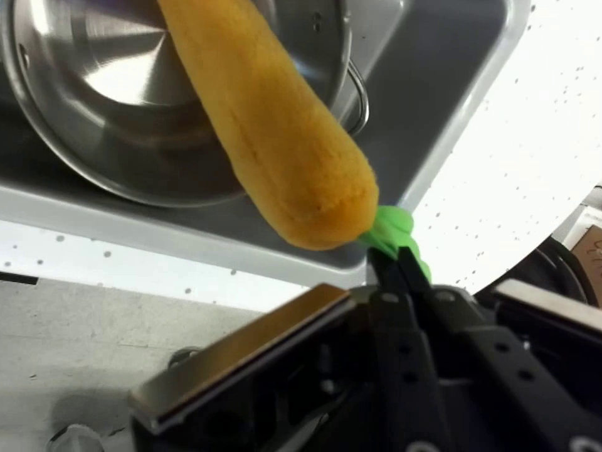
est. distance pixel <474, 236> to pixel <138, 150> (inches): 8.7
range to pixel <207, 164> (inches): 8.3
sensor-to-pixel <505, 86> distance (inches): 10.0
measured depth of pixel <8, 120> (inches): 7.1
